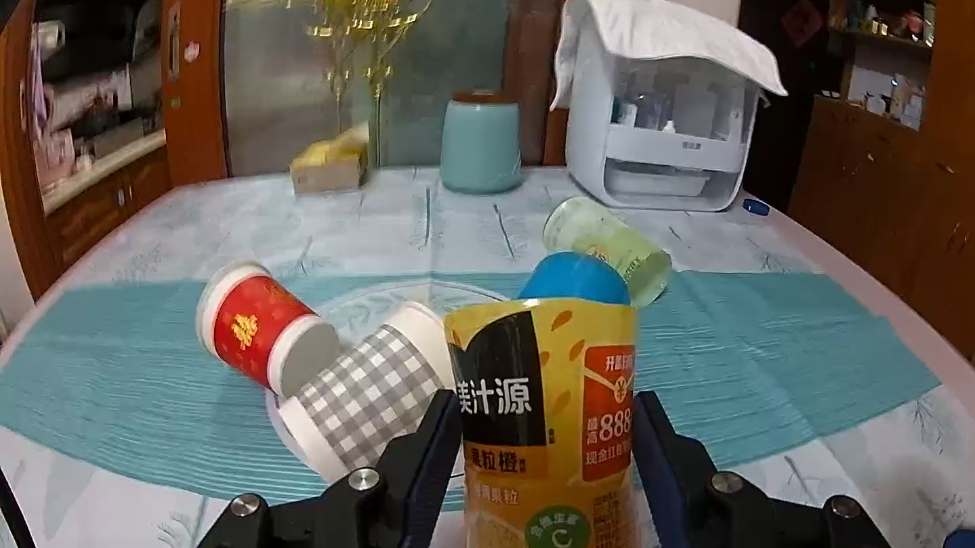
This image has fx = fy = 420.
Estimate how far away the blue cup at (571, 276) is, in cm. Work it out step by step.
Physical size ≈ 6.0 cm
Edges: (530, 274), (623, 279)
Apparent size = √((623 - 530)² + (279 - 274)²) = 93 px
Depth = focal length × physical size / apparent size = 420 × 6.0 / 93 = 27.1 cm
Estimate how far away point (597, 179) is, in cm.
53.2
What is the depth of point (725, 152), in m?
0.524
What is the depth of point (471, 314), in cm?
10.2
